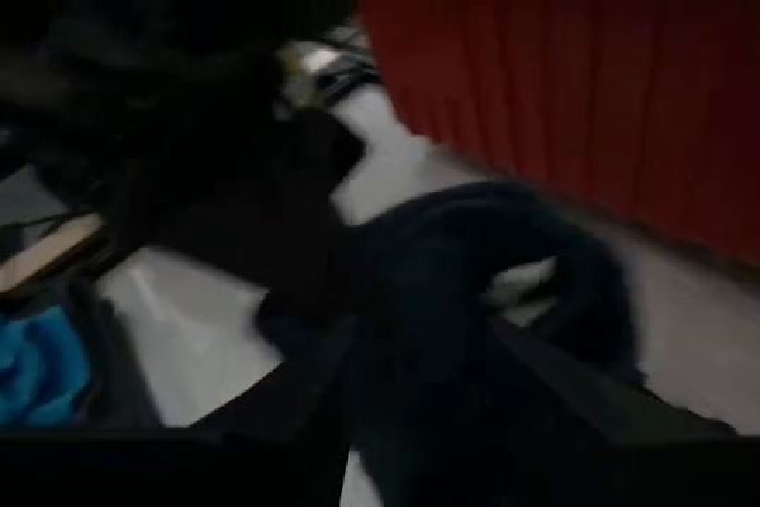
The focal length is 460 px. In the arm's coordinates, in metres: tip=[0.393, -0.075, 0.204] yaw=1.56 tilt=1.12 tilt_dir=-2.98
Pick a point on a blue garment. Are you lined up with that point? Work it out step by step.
Blue garment: at (11, 372)
Spot straight below the gripper: (446, 388)
Offset right in the image ≈ -0.358 m
Offset up in the image ≈ 0.110 m
Image right, in the arm's axes = (cos(yaw), sin(yaw)) = (cos(1.56), sin(1.56)) = (0.011, 1.000)
Image up, in the arm's axes = (-sin(yaw), cos(yaw)) = (-1.000, 0.011)
Move = offset right * image right + offset up * image up = -0.358 * (0.011, 1.000) + 0.110 * (-1.000, 0.011) = (-0.114, -0.357) m
Target = tip + move = (0.393, -0.075) + (-0.114, -0.357) = (0.279, -0.432) m
Length of the move = sqrt((-0.114)^2 + (-0.357)^2) = 0.375 m
Lined up (within 0.02 m)? 0.375 >= 0.02, so no
